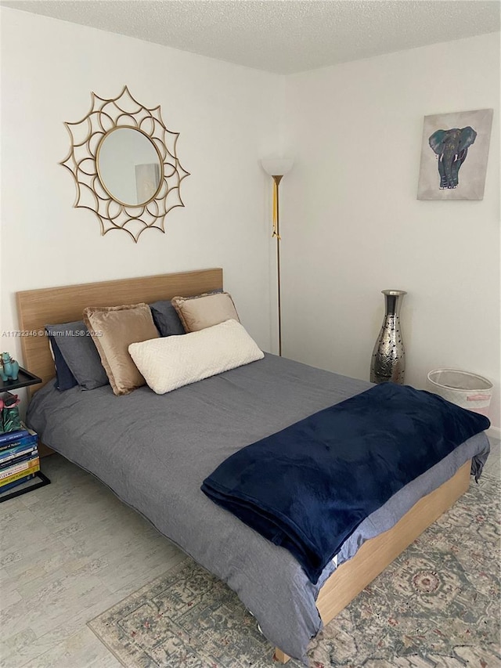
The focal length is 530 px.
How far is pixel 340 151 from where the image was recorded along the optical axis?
3.92 m

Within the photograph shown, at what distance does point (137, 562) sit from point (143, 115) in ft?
8.59

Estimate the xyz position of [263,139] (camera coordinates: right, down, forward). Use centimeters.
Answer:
(10, -153, 413)

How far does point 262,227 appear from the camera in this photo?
4305 millimetres

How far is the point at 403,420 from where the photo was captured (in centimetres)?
243

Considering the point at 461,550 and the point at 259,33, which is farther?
the point at 259,33

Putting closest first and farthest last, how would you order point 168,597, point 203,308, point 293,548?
point 293,548
point 168,597
point 203,308

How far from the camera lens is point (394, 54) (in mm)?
3479

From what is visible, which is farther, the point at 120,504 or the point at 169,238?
the point at 169,238

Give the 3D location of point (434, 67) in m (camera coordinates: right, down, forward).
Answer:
(1.16, -1.68, 3.32)

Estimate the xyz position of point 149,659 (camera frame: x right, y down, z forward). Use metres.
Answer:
(-0.35, 1.13, 1.83)

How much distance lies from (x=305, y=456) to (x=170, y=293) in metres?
1.92

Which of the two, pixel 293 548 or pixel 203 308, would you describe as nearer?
pixel 293 548

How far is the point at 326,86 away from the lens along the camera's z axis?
3.89 meters

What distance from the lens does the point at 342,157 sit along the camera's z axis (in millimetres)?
3914

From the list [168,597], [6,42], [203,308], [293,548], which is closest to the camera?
[293,548]

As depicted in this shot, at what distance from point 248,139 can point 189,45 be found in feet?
2.76

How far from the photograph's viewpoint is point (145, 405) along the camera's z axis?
2.75 meters

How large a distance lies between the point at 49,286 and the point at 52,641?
1.89m

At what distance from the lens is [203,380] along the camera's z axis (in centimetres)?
310

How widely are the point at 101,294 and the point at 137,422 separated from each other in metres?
1.07

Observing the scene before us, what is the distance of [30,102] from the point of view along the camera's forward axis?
285 centimetres

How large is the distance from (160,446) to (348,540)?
36.0 inches
